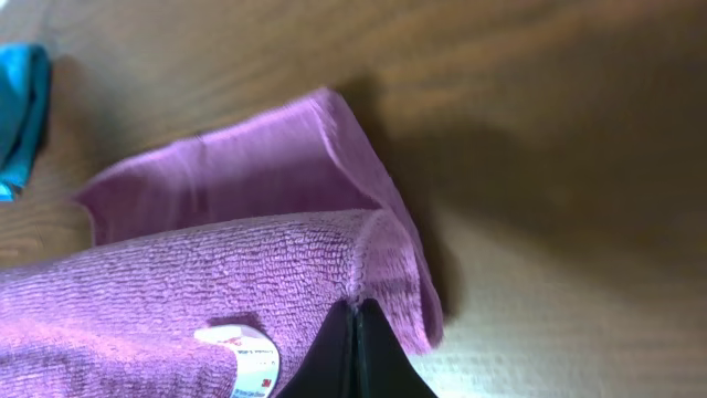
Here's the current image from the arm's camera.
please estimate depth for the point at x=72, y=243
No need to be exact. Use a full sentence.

The camera is separated from the point at x=72, y=243 by 13 inches.

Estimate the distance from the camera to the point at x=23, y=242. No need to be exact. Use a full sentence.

The depth at the point at x=23, y=242 is 15 inches.

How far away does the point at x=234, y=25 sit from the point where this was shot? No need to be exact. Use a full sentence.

The depth of the point at x=234, y=25 is 9 inches.

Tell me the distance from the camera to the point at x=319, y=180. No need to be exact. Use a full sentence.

In this image, the depth of the point at x=319, y=180 is roughly 8 inches.

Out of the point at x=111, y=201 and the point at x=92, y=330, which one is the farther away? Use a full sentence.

Out of the point at x=111, y=201 and the point at x=92, y=330, the one further from the camera is the point at x=111, y=201.

